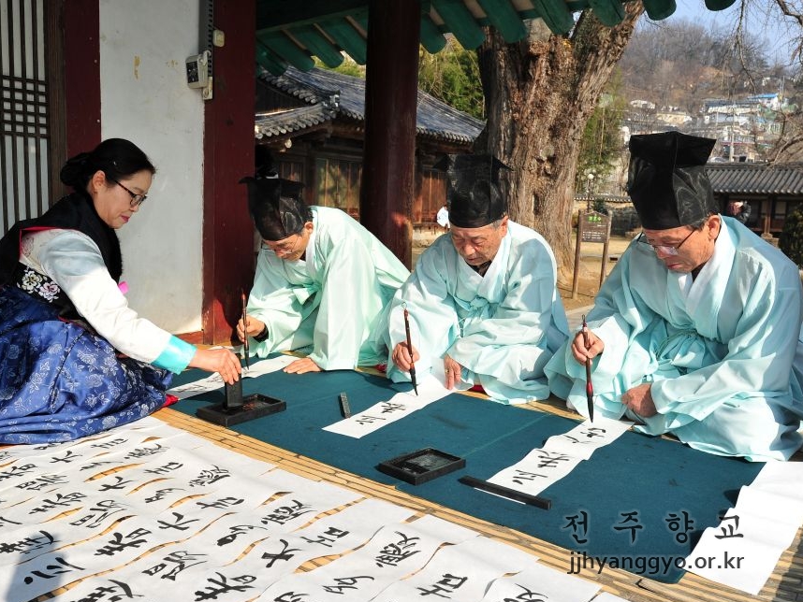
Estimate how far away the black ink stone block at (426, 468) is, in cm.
335.9
